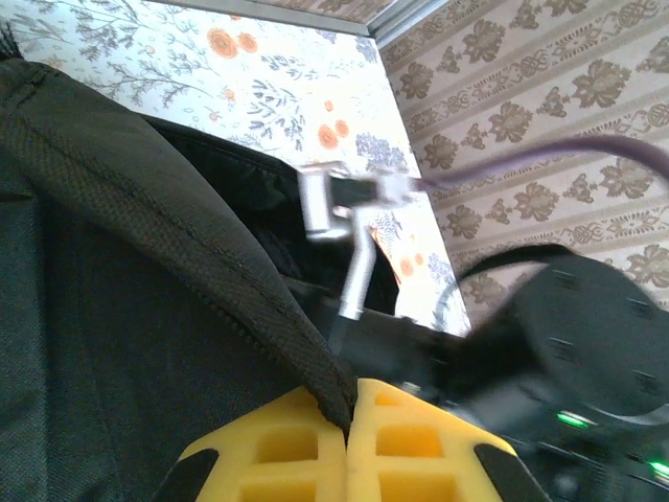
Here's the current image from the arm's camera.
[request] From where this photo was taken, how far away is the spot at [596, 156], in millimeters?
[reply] 612 mm
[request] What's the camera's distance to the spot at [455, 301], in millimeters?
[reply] 744 mm
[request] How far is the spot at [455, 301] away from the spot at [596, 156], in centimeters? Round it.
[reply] 32 cm
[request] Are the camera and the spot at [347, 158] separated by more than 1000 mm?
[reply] No
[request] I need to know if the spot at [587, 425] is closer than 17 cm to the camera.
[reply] Yes
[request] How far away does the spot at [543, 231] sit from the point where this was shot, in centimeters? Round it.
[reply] 69 cm
